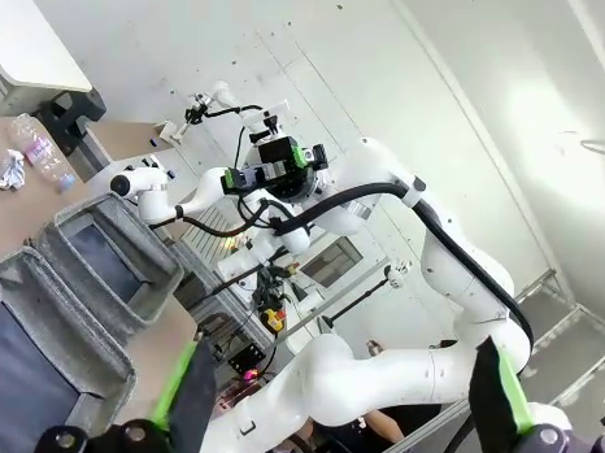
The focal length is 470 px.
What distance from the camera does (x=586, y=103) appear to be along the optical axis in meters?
2.12

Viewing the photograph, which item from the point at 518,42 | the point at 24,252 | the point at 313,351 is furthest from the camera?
the point at 518,42

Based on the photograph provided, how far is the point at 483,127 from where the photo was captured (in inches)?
120.54

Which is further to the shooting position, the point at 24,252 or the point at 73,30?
the point at 73,30

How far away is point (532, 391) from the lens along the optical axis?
110.40 inches

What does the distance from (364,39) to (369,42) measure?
1.46 inches

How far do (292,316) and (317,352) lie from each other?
136.2 cm

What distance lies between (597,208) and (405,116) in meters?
1.35

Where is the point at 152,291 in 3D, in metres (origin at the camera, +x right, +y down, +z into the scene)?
(-0.292, 0.125, 0.882)

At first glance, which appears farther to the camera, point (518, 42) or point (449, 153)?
point (449, 153)

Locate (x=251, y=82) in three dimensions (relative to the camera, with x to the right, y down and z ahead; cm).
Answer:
(-31.4, -87.4, 276.9)

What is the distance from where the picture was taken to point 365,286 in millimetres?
2962

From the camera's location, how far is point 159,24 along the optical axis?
2614 mm

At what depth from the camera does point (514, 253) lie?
10.585 ft

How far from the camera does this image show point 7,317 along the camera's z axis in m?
0.49

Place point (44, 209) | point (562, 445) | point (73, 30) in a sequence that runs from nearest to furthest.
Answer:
1. point (562, 445)
2. point (44, 209)
3. point (73, 30)

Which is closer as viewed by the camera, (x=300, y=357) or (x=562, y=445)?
(x=562, y=445)

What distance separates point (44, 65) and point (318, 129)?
6.279 ft

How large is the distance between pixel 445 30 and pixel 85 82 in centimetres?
228.5

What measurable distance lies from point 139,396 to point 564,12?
2.36 m

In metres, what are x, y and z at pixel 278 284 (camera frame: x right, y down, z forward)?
(-0.113, 0.272, 2.195)

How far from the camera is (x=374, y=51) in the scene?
2.81 metres

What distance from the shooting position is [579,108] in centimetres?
218.4
